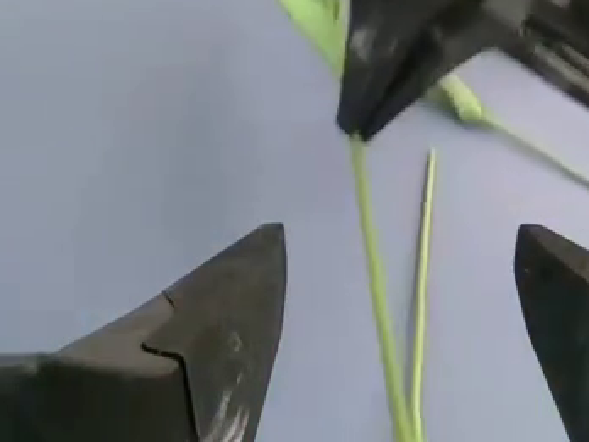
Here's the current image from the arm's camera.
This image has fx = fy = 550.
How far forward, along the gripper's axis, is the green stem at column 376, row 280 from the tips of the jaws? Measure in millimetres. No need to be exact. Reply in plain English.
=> To be level with the green stem at column 376, row 280, the gripper must still advance 160 mm.
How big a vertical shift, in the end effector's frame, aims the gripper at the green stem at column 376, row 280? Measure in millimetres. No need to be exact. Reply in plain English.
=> The up/down move of the end effector in its own frame that lines it up with the green stem at column 376, row 280 is 112 mm down.
